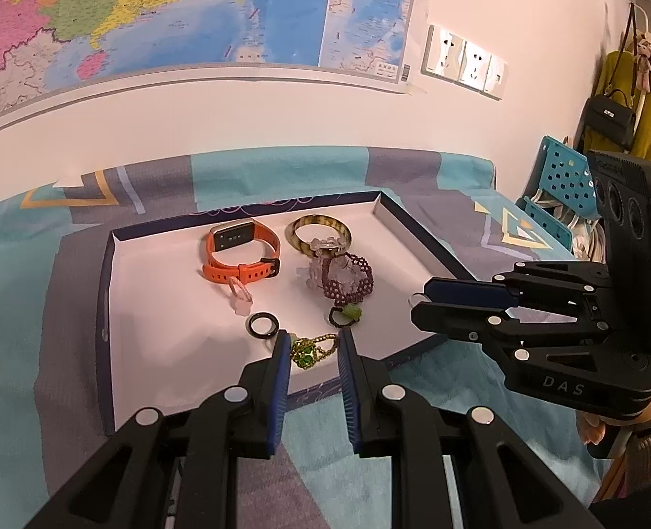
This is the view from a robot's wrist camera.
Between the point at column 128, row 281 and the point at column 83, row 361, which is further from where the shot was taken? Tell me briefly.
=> I'd go with the point at column 128, row 281.
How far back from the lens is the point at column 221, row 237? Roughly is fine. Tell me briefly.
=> The depth is 249 mm.
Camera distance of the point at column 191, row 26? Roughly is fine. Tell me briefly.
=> Roughly 214 mm.
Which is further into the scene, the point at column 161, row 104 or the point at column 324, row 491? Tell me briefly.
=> The point at column 161, row 104 is the more distant one.
